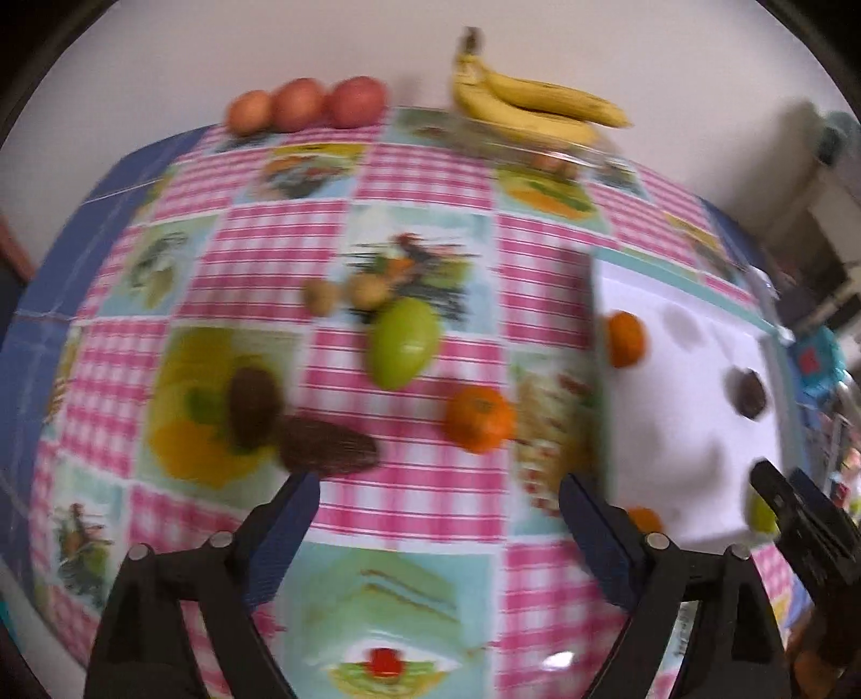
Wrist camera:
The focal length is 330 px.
Measured point to point, the green fruit near (x=404, y=333) and the brown fruit near (x=255, y=404) are 0.086 metres apart.
In reality, the green fruit near (x=404, y=333) is 0.048 metres wide.
